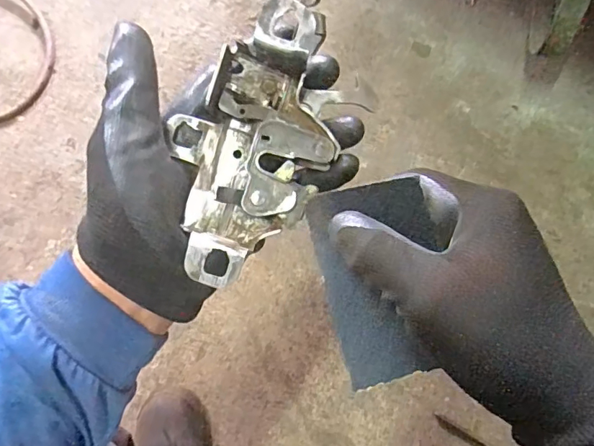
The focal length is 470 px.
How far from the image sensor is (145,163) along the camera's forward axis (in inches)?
9.98

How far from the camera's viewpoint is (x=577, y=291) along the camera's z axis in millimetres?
730

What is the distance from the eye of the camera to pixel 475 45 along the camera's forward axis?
0.91 meters

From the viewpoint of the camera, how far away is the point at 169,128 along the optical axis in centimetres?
27.9

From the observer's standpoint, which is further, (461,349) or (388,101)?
(388,101)

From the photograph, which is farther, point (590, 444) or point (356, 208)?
point (356, 208)

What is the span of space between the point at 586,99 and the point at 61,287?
935 mm

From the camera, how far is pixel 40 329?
0.25 metres

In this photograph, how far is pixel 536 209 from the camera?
0.79m

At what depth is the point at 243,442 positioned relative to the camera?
73.0 centimetres

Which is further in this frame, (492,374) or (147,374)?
(147,374)

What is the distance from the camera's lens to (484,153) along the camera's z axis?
0.83 metres

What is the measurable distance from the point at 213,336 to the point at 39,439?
0.54 m

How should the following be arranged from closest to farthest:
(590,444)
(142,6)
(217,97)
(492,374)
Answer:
(590,444)
(492,374)
(217,97)
(142,6)

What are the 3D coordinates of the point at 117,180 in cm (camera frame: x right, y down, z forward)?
(-8.8, -2.1, 24.6)

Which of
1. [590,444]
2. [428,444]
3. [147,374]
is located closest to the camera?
[590,444]

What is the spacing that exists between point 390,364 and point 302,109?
5.99 inches

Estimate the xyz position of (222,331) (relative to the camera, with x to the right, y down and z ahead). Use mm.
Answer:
(-121, 181, 792)

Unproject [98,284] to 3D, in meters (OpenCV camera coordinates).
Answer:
(-0.104, 0.033, 0.259)

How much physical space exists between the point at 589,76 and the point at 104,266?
961mm

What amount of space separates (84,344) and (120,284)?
3.6 cm

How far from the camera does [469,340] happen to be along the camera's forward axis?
200mm

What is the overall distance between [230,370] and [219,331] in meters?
0.07
